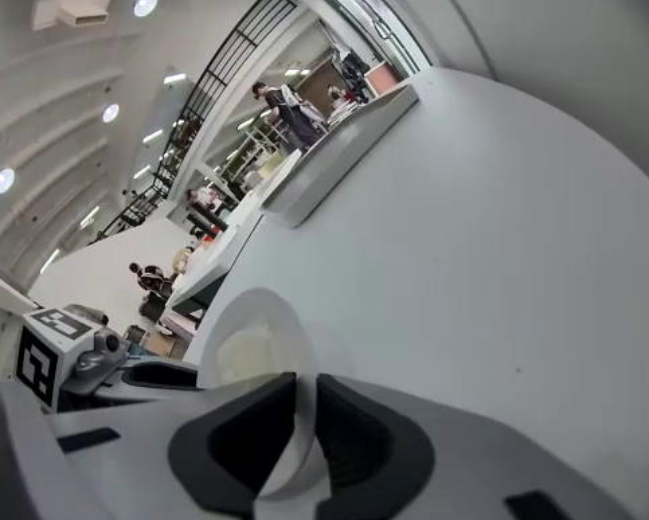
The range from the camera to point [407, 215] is 0.174 metres.
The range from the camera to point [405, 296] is 0.131 metres.
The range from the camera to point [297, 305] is 0.202 metres.
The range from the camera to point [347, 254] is 0.199 metres.
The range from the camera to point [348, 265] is 0.188 metres.
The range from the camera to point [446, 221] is 0.143 metres.
